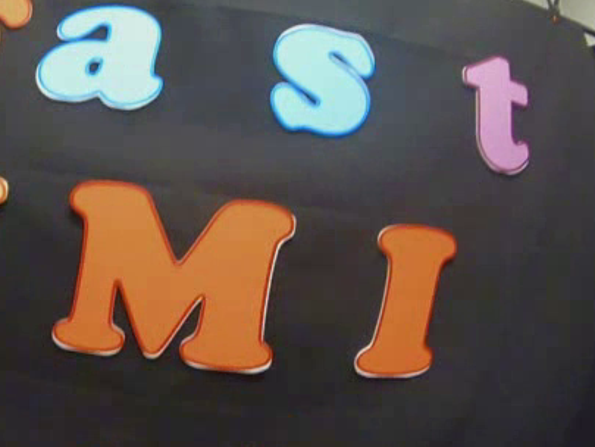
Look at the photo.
At what distance from the camera does point (75, 171) appear, in centimetres? Reply in plain English.
=> Roughly 63.3 cm from the viewpoint.
Is it the case that point (538, 333) lies farther from the camera than point (200, 412)?
=> Yes
Estimate how far point (179, 53) lies from point (154, 125) in the physical scene. [centimetres] Reply in plain English.
=> Just about 14.5 cm.
In the actual world, point (75, 171) is how far from point (538, 333), in centimetres? Reply in plain English.
=> My estimate is 89.8 cm.
How far is point (435, 241) from point (181, 335), in centimetres? Reply in plain English.
=> Straight line: 43.8 cm.
How far into the scene is point (154, 125), counting from the camera, in centimetres? Reply in plain English.
=> Estimated at 66.1 cm.
please estimate depth for point (179, 53)
[centimetres] Reply in plain English.
=> Roughly 68.2 cm from the viewpoint.
